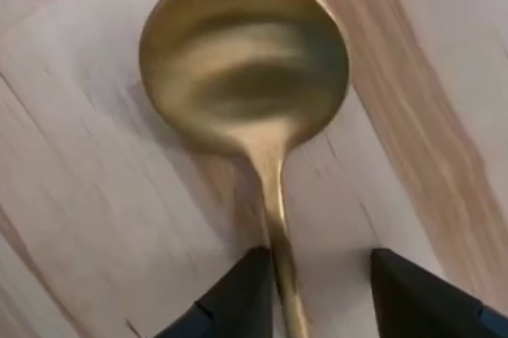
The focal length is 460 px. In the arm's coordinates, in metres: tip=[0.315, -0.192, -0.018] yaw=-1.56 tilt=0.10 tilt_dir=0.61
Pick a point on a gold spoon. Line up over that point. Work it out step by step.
Gold spoon: pixel (245, 67)
Spot straight below the gripper: (334, 264)
Error right in the image ≈ -0.018 m
Error up in the image ≈ 0.046 m
Image right, in the arm's axes = (cos(yaw), sin(yaw)) = (cos(-1.56), sin(-1.56)) = (0.011, -1.000)
Image up, in the arm's axes = (-sin(yaw), cos(yaw)) = (1.000, 0.011)
Move = error right * image right + error up * image up = -0.018 * (0.011, -1.000) + 0.046 * (1.000, 0.011) = (0.046, 0.019) m
Target = tip + move = (0.315, -0.192) + (0.046, 0.019) = (0.361, -0.173) m
Length of the move = sqrt(0.046^2 + 0.019^2) = 0.050 m
Lined up to begin with (within 0.02 m)? 0.050 >= 0.02, so no
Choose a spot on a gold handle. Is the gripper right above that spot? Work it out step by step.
Gold handle: pixel (270, 167)
Spot straight below the gripper: (334, 264)
Error right in the image ≈ -0.014 m
Error up in the image ≈ 0.027 m
Image right, in the arm's axes = (cos(yaw), sin(yaw)) = (cos(-1.56), sin(-1.56)) = (0.011, -1.000)
Image up, in the arm's axes = (-sin(yaw), cos(yaw)) = (1.000, 0.011)
Move = error right * image right + error up * image up = -0.014 * (0.011, -1.000) + 0.027 * (1.000, 0.011) = (0.027, 0.014) m
Target = tip + move = (0.315, -0.192) + (0.027, 0.014) = (0.342, -0.178) m
Length of the move = sqrt(0.027^2 + 0.014^2) = 0.030 m
Lined up (within 0.02 m)? 0.030 >= 0.02, so no
